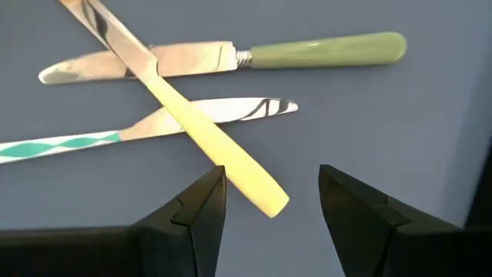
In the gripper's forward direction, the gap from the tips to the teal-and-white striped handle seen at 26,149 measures four centimetres.
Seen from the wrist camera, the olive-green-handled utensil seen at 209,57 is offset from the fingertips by three centimetres left.
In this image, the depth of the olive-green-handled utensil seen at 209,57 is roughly sixteen centimetres.
